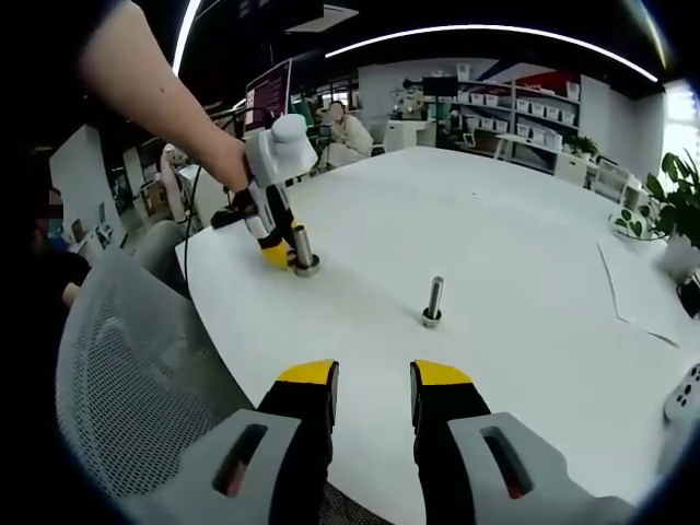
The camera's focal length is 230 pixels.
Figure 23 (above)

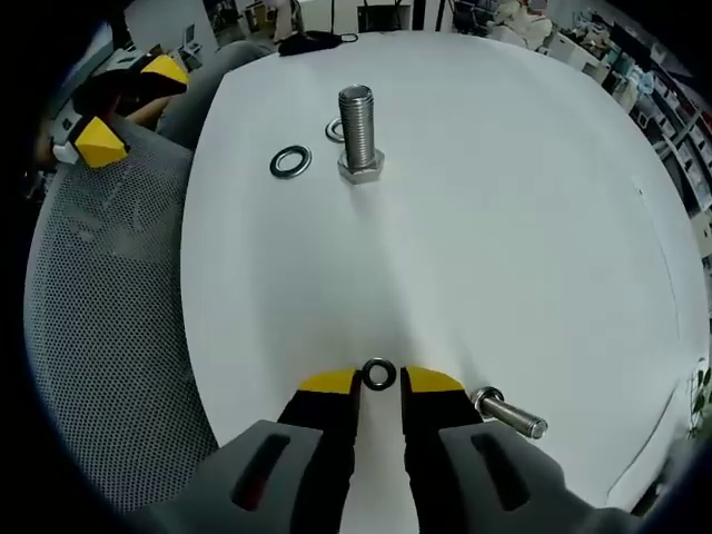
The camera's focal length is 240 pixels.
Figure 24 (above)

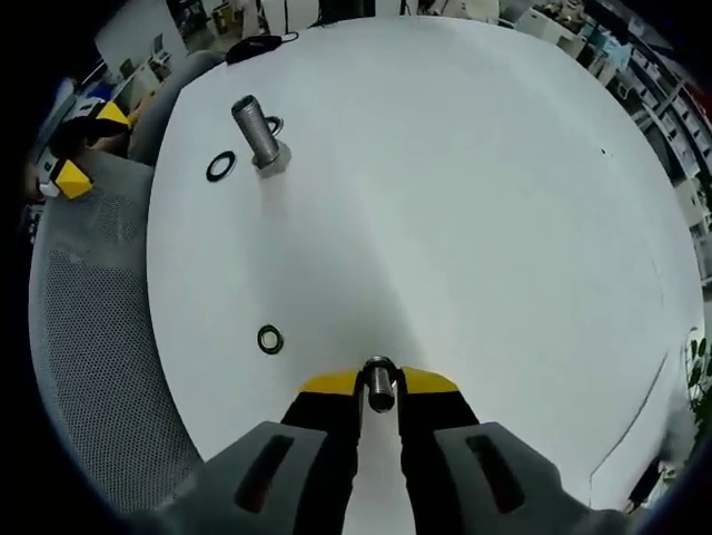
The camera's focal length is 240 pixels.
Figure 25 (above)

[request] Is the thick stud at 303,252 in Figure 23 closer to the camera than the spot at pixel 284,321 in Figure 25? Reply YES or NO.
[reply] NO
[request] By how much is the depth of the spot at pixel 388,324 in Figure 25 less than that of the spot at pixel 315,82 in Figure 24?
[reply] 3.1 inches
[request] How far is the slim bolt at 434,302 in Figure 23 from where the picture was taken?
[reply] 8.3 inches
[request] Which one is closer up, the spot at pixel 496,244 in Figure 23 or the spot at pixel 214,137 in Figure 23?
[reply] the spot at pixel 214,137 in Figure 23
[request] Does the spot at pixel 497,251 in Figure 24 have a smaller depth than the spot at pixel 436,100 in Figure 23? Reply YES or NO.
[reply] YES
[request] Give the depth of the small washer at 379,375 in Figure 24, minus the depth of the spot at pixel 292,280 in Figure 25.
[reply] -1.0 inches
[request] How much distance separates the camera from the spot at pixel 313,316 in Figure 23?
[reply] 9.9 inches
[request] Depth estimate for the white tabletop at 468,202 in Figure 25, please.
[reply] 6.2 inches
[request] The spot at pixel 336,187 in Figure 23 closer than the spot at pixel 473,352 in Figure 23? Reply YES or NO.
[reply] NO
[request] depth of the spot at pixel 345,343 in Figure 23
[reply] 8.6 inches
